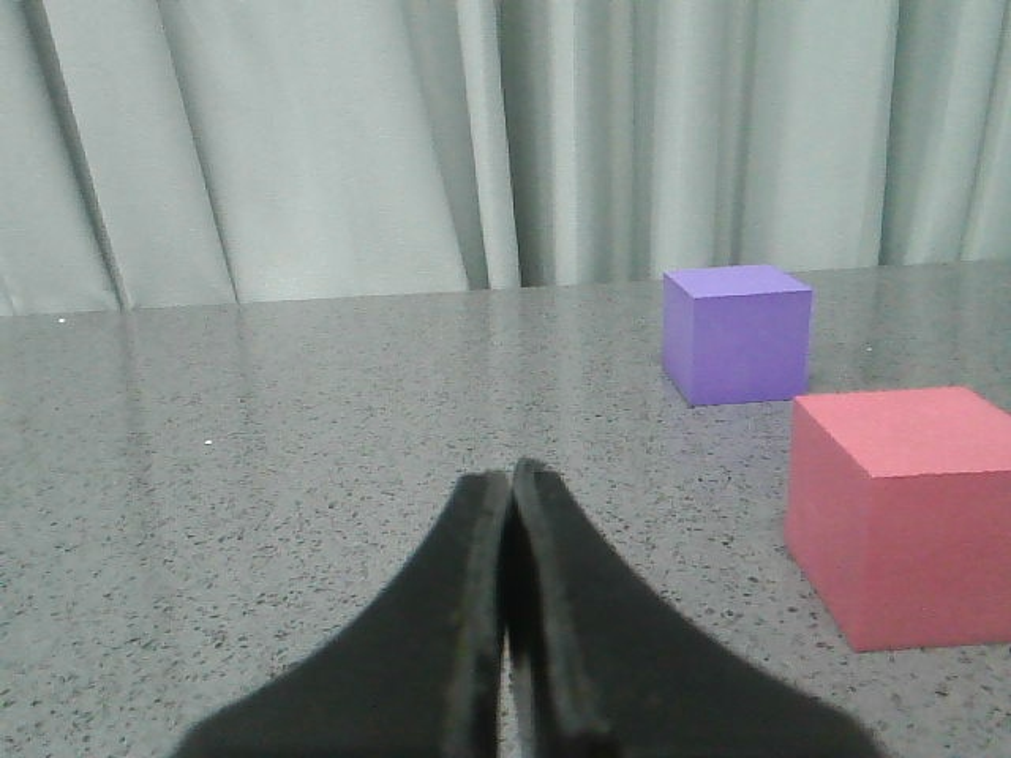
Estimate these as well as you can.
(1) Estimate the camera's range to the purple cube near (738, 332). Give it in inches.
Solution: 15.5 inches
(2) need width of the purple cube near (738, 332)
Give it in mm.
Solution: 80 millimetres
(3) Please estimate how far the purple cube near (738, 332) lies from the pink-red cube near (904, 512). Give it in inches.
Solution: 7.3 inches
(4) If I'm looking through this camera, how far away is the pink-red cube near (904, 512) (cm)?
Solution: 21.8 centimetres
